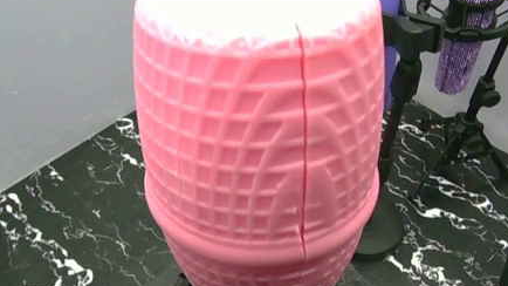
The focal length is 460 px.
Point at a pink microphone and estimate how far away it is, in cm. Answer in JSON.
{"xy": [260, 40], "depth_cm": 5.7}
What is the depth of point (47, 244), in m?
0.609
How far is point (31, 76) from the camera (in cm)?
60.3
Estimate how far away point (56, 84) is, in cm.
63.7
